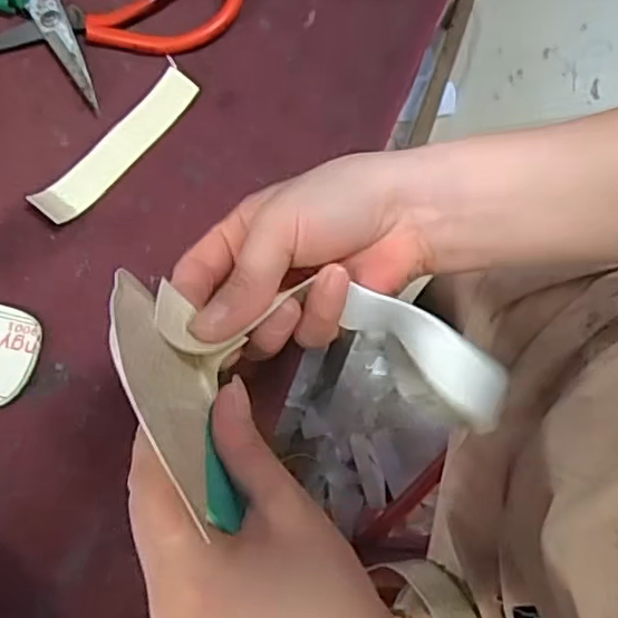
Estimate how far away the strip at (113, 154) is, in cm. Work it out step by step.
Opposite edges: (43, 216), (191, 79)
True span ≈ 12.1 cm
Span in the image = sqrt((191 - 43)^2 + (216 - 79)^2) = 202 px
Focal length ≈ 680 px
Distance = focal length * true span / span in the image = 680 * 12.1 / 202 = 40.7 cm
